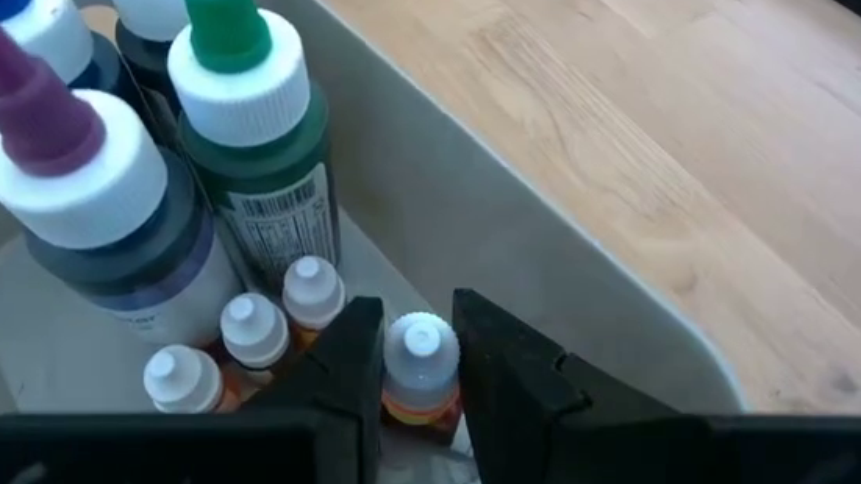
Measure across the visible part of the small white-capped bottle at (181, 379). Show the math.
True size ≈ 1.9 cm
Endpoints: (144, 379), (224, 379)
Size in pixels = 224 − 144 = 80 px
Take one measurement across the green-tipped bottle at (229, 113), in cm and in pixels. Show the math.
True size ≈ 3.2 cm
Endpoints: (181, 134), (310, 81)
Size in pixels = √((310 − 181)² + (134 − 81)²) = 139 px
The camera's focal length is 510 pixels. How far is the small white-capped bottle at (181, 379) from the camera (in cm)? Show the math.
Depth = focal length × true size ÷ size in pixels = 510 × 1.9 ÷ 80 = 12.1 cm
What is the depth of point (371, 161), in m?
0.16
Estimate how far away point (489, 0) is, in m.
0.26
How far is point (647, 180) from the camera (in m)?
0.21
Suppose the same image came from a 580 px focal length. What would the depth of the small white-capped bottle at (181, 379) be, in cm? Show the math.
Depth = focal length × true size ÷ size in pixels = 580 × 1.9 ÷ 80 = 13.8 cm
